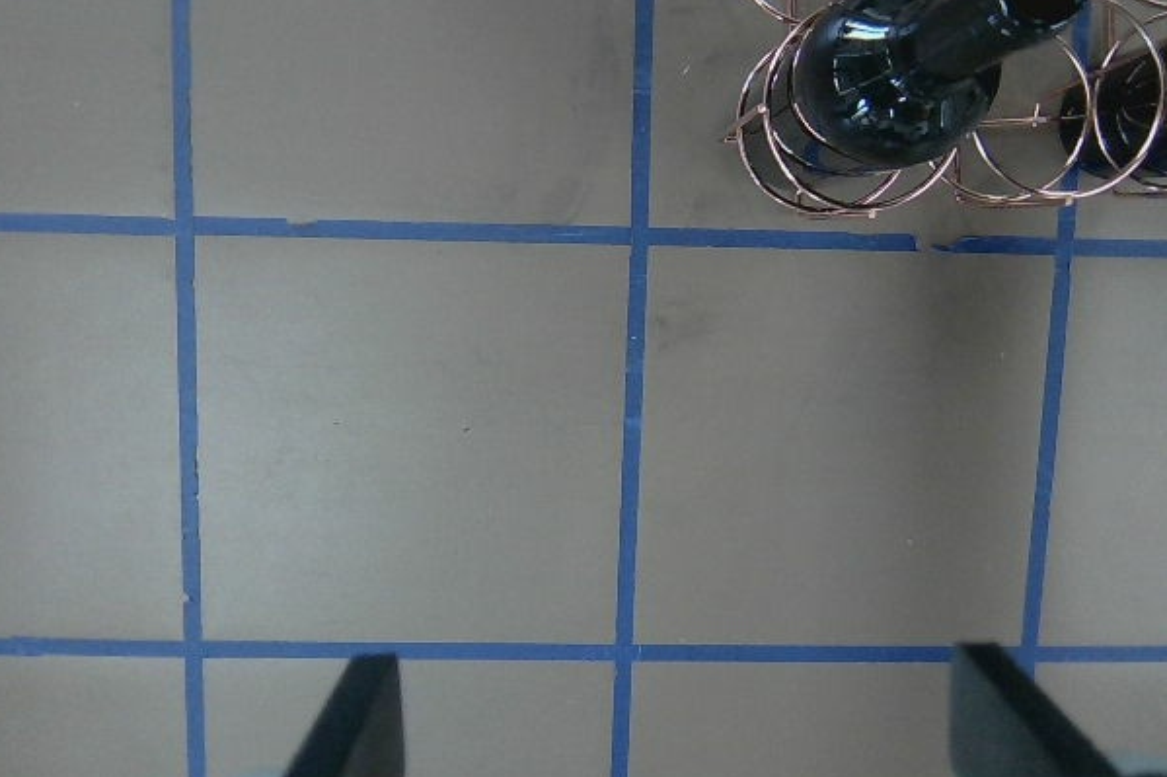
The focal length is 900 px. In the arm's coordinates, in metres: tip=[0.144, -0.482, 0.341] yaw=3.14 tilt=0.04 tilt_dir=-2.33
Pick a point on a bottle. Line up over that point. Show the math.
Bottle: at (881, 88)
Spot straight below the gripper: (608, 403)
Gap right in the picture: about 0.093 m
Gap up in the picture: about 0.134 m
Picture right, in the arm's axes = (cos(yaw), sin(yaw)) = (cos(3.14), sin(3.14)) = (-1.000, 0.002)
Picture up, in the arm's axes = (-sin(yaw), cos(yaw)) = (-0.002, -1.000)
Move = gap right * picture right + gap up * picture up = 0.093 * (-1.000, 0.002) + 0.134 * (-0.002, -1.000) = (-0.093, -0.134) m
Target = tip + move = (0.144, -0.482) + (-0.093, -0.134) = (0.051, -0.616) m
Length of the move = sqrt((-0.093)^2 + (-0.134)^2) = 0.163 m
Lined up before moving (within 0.02 m)? 0.163 >= 0.02, so no
